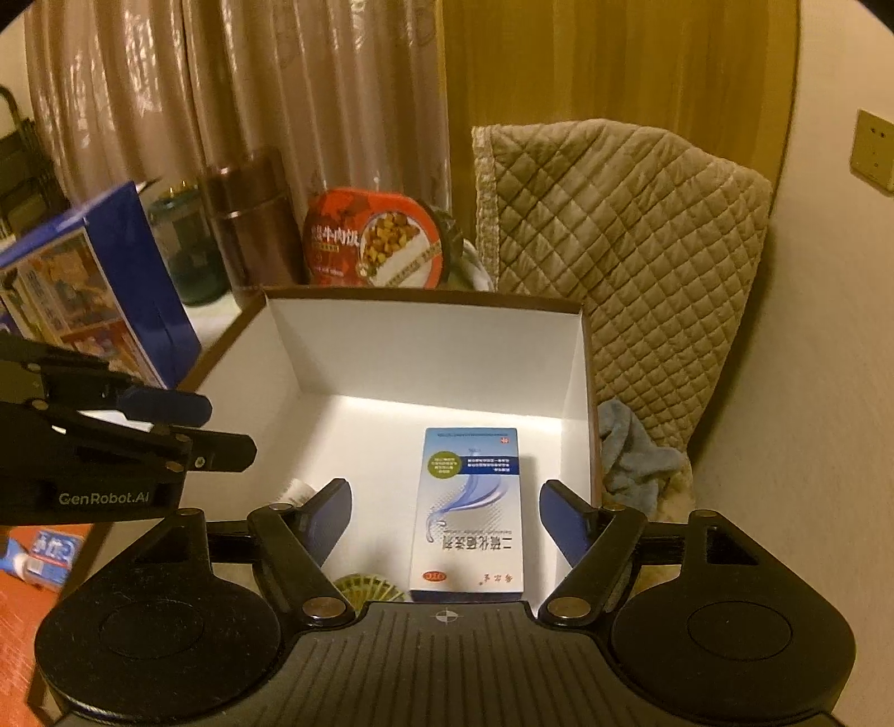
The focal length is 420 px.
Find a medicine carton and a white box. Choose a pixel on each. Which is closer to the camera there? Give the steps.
Medicine carton: at (471, 515), depth: about 24.2 cm
White box: at (425, 341), depth: about 30.9 cm
Comparison: 24.2 < 30.9
Closer: medicine carton
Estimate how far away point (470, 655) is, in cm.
4.8
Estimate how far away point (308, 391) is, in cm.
37.7
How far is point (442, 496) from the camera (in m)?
0.253
